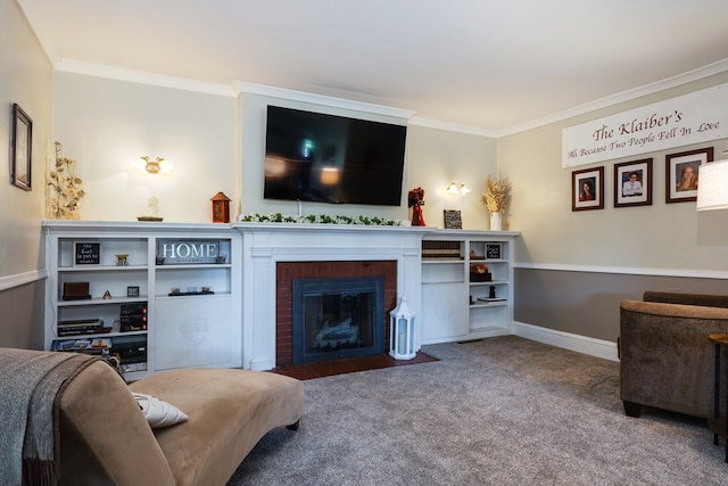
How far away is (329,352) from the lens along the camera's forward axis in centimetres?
403

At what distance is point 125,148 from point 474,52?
10.0 ft

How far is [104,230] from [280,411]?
213cm

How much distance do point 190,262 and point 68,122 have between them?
1510 millimetres

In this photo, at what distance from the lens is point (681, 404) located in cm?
255

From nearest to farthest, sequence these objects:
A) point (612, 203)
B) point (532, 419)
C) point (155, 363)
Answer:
point (532, 419) < point (155, 363) < point (612, 203)

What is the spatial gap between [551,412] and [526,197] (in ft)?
9.52

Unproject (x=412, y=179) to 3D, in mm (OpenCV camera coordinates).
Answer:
(575, -757, 4887)

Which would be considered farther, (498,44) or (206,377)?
(498,44)

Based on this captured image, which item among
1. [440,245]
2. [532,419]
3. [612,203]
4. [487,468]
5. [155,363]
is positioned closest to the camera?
[487,468]

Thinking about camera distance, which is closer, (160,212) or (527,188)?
(160,212)

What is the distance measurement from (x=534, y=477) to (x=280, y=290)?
99.9 inches

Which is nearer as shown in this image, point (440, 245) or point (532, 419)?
point (532, 419)

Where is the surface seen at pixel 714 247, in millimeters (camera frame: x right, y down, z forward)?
(2869, 37, 3359)

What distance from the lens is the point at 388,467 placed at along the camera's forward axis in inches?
83.2

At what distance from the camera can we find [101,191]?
11.7 ft

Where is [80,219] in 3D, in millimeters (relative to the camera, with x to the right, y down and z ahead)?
(-2377, -200, 3441)

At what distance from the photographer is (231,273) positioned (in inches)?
148

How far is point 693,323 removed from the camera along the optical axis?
248 cm

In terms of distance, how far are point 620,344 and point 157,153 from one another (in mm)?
4039

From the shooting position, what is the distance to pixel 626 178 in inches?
157

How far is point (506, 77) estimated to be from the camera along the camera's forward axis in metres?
3.64

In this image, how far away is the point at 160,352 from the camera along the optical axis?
3475mm
